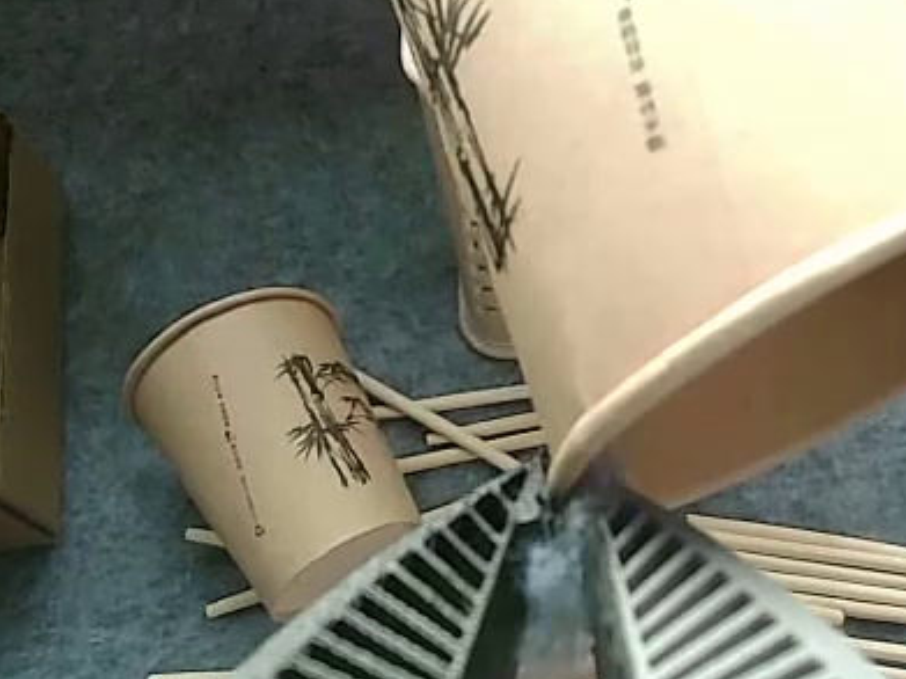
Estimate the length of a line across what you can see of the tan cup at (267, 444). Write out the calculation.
Physical size ≈ 6.0 cm
Opposite edges: (193, 497), (356, 383)
Size in pixels = √((356 − 193)² + (497 − 383)²) = 199 px
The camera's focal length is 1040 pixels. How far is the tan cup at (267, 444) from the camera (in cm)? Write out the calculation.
Distance = focal length × physical size / size in pixels = 1040 × 6.0 / 199 = 31.4 cm
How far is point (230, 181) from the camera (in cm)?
43.6
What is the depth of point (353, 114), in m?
0.453
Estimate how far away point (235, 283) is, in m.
0.414
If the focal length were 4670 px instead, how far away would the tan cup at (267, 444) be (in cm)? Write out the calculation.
Distance = focal length × physical size / size in pixels = 4670 × 6.0 / 199 = 140.8 cm
